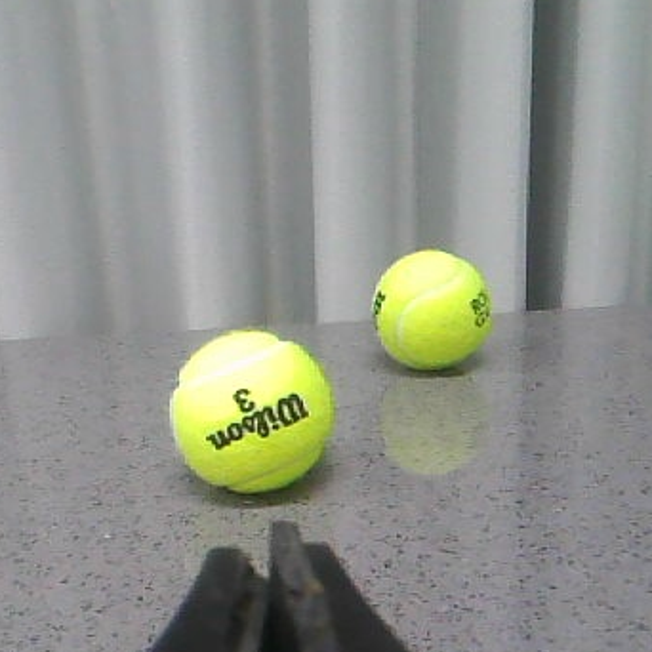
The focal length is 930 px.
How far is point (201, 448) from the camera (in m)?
0.373
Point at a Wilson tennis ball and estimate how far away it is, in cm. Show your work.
Position in the image: (429, 298)
Opposite edges: (431, 250), (431, 368)
Apparent size = 368 − 250 = 118 px
Physical size ≈ 6.7 cm
Distance from the camera = focal length × physical size ÷ apparent size = 930 × 6.7 ÷ 118 = 52.8 cm
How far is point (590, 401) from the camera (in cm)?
47.5
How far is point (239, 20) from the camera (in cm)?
61.4
